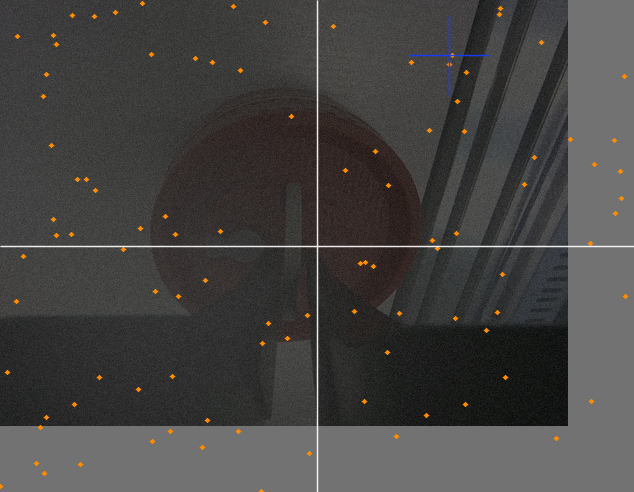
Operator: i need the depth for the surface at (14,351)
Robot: Around 3.3 centimeters
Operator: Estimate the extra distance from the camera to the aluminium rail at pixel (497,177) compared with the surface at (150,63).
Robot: Around 5.0 centimeters
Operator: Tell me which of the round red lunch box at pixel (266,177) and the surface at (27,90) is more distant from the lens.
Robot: The surface at (27,90)
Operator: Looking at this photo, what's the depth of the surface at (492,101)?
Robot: Around 18.9 centimeters
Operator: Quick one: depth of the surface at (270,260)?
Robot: Around 12.7 centimeters
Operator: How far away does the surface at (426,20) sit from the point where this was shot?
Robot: Around 16.7 centimeters
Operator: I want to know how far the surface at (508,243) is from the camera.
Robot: Around 23.8 centimeters
